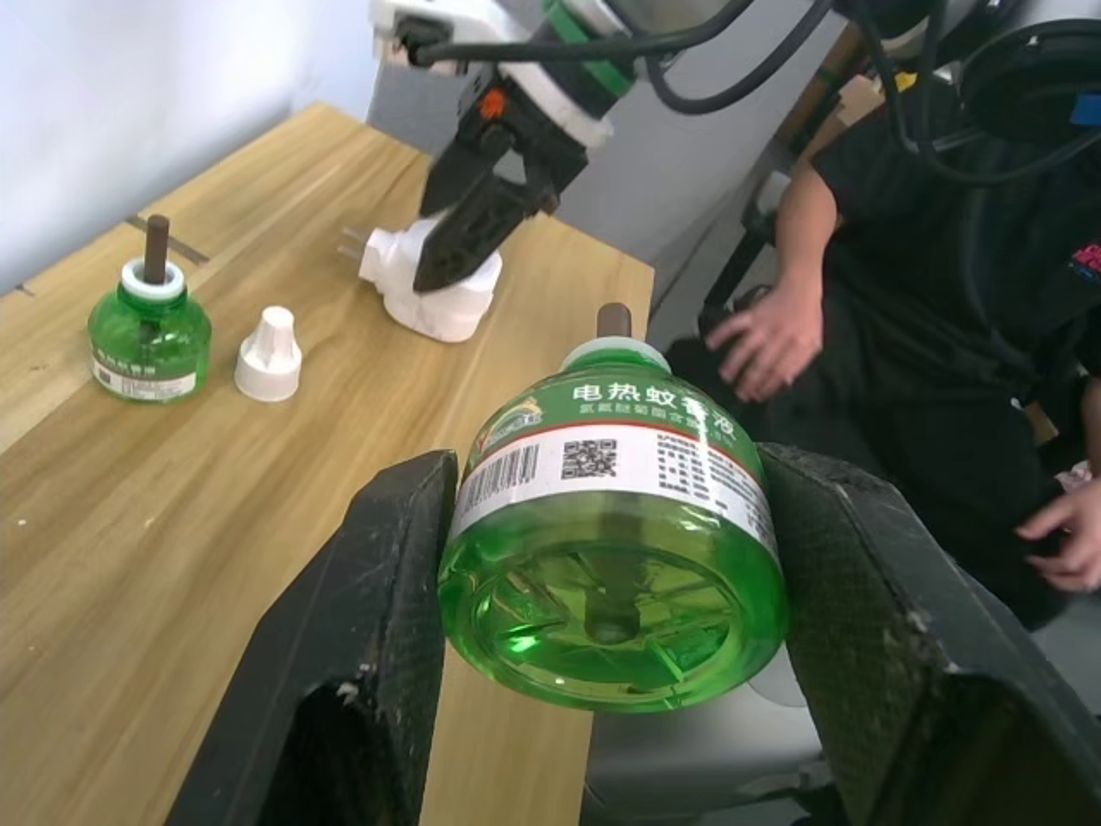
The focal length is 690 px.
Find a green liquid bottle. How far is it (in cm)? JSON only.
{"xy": [611, 518], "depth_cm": 7.1}
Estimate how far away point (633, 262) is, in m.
0.542
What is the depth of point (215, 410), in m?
0.285
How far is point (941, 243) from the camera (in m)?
0.866
